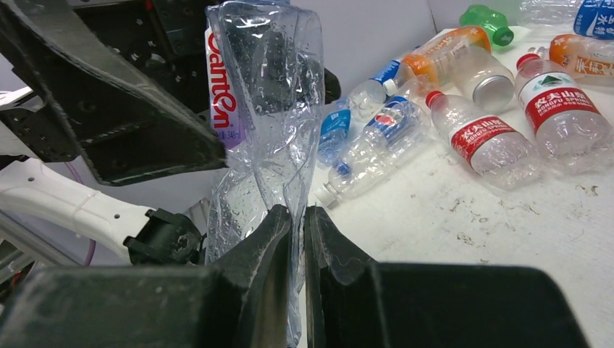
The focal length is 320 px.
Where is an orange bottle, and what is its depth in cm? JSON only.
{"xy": [431, 59], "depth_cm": 57.6}
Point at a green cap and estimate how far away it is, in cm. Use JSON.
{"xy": [504, 34], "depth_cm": 57.8}
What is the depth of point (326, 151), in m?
0.607
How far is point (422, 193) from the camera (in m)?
0.438
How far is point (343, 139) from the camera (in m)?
0.609
